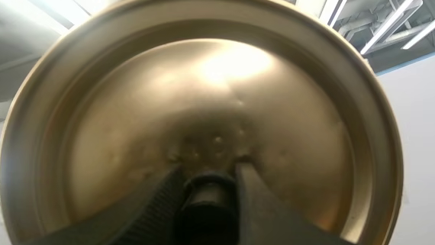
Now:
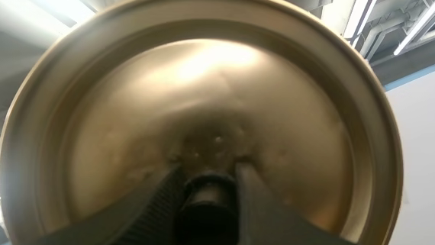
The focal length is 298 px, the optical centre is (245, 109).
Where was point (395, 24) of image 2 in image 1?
[363, 24]
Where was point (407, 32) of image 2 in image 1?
[374, 33]
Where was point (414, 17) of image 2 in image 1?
[381, 18]
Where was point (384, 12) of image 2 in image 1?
[354, 12]
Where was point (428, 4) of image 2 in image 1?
[395, 8]
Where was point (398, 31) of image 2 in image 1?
[366, 31]
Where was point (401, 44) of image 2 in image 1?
[368, 44]
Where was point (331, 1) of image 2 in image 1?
out of view
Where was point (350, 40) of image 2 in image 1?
hidden
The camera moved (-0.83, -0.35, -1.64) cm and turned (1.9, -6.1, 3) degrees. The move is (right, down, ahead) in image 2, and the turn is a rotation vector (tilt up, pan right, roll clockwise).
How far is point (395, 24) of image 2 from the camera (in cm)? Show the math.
Same point in image 1: (363, 24)
Lens distortion: small
Corrected for the turn = (363, 24) rotated by (-1.9, 6.1, -3) degrees = (395, 24)
Shift in x = 395 - 395 = 0 px, too small to triangulate
Estimated depth ≈ 436.0 cm
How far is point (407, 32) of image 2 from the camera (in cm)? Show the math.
Same point in image 1: (374, 33)
Lens distortion: small
Corrected for the turn = (374, 33) rotated by (-1.9, 6.1, -3) degrees = (408, 32)
Shift in x = 408 - 407 = 1 px, too small to triangulate
Estimated depth ≈ 452.0 cm
